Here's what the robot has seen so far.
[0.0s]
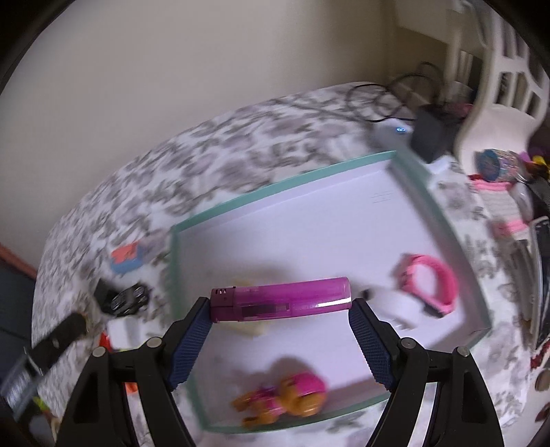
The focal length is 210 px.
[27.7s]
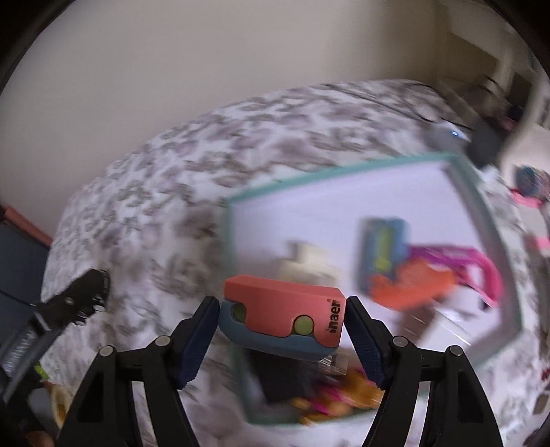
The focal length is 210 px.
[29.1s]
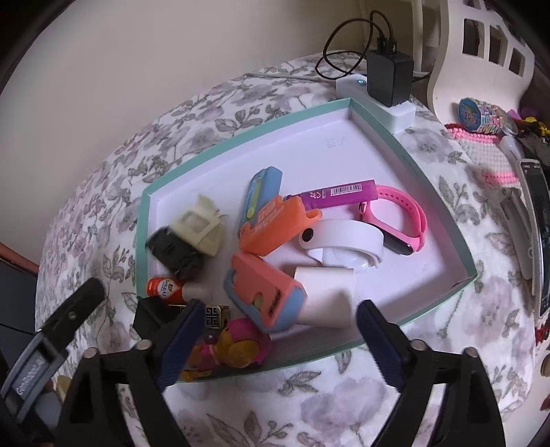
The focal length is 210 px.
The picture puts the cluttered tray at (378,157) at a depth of 195 millimetres.
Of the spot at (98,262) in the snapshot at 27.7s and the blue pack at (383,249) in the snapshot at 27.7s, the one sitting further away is the spot at (98,262) in the snapshot at 27.7s.
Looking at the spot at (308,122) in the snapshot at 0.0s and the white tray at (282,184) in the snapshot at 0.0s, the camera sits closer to the white tray at (282,184) in the snapshot at 0.0s.
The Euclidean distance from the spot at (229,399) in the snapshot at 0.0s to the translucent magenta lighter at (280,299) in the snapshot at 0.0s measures 146 millimetres.
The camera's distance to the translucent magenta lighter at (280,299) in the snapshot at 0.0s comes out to 112 millimetres.
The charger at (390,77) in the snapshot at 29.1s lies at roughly 147 millimetres from the camera.
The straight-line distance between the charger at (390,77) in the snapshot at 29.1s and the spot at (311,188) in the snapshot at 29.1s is 157 millimetres.
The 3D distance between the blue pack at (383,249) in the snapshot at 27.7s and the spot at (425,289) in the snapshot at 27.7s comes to 56 millimetres.
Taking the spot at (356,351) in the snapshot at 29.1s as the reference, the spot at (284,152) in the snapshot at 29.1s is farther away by 86 millimetres.
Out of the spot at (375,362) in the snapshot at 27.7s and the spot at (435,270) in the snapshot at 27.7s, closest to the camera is the spot at (375,362) in the snapshot at 27.7s.
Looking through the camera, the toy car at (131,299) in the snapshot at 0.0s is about 220 millimetres away.
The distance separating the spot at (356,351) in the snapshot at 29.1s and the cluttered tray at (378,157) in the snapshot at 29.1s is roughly 188 millimetres.
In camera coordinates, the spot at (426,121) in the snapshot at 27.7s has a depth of 246 millimetres.
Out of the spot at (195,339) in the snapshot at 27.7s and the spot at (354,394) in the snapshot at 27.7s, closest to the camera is the spot at (195,339) in the snapshot at 27.7s.
